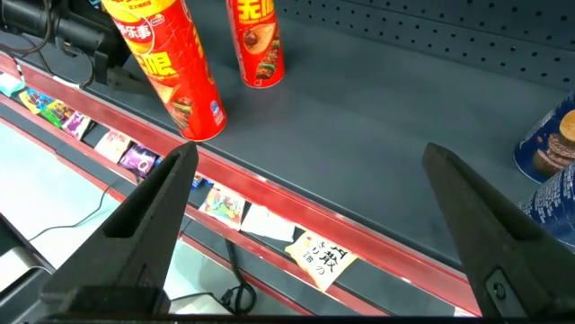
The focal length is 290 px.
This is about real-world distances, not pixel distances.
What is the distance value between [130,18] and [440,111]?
36.1cm

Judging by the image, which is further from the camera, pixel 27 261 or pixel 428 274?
pixel 27 261

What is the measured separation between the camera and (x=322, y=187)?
331mm

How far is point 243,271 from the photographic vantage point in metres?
1.092

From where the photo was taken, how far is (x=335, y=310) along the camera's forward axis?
98.9cm

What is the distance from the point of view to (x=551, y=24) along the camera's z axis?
347 mm

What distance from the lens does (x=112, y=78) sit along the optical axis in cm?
36.2

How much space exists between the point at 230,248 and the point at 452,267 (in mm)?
945

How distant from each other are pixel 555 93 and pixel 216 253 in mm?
1082

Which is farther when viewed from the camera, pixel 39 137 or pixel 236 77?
pixel 39 137

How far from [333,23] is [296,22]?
67 millimetres

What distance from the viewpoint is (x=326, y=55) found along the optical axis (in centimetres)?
45.8

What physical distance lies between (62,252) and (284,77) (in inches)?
55.45

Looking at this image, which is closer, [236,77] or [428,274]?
[428,274]

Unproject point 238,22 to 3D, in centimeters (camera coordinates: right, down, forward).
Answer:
(-5.5, -15.8, 33.3)

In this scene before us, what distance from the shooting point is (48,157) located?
5.081 feet

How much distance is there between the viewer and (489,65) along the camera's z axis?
0.411 m

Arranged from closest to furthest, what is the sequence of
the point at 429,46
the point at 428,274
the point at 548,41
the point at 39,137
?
1. the point at 428,274
2. the point at 548,41
3. the point at 429,46
4. the point at 39,137

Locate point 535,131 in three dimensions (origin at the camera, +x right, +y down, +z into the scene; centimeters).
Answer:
(25.4, -3.2, 30.2)

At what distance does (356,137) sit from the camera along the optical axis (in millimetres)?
366

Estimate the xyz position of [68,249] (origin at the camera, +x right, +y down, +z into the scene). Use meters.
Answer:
(-0.966, 0.383, 1.300)

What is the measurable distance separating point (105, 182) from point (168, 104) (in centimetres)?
122.4

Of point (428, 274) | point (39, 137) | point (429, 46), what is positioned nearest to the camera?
point (428, 274)
